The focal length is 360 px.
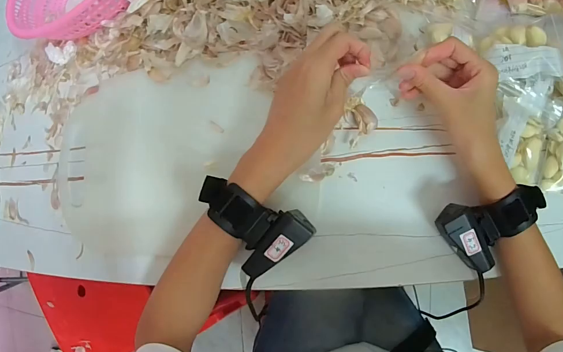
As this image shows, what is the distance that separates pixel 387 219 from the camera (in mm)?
333

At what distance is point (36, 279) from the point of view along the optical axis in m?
0.61

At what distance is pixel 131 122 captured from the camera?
0.38m

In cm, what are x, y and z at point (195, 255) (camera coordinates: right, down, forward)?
(-7.7, 6.9, 30.1)

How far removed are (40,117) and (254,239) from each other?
360 mm

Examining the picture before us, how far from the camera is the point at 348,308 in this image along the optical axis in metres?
0.45

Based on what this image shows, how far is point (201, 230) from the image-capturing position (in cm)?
30.0

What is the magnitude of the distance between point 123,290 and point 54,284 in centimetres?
18.5

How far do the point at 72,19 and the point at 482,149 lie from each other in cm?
45.6

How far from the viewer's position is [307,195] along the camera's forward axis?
13.55 inches

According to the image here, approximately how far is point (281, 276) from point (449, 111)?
0.22 metres

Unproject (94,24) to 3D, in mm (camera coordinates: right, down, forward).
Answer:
(-239, -188, 370)

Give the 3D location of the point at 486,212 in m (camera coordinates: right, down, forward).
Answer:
(0.183, 0.031, 0.278)

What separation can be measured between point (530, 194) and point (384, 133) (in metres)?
0.15

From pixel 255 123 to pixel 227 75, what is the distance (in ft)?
0.21

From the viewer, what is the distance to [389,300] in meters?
0.51

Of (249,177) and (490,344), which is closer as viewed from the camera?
(249,177)

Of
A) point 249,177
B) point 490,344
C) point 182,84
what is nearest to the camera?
point 249,177

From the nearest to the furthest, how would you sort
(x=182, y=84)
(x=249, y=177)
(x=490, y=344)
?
(x=249, y=177) < (x=182, y=84) < (x=490, y=344)

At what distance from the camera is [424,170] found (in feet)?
1.10

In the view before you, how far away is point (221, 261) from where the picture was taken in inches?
12.28

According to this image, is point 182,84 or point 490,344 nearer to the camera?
point 182,84
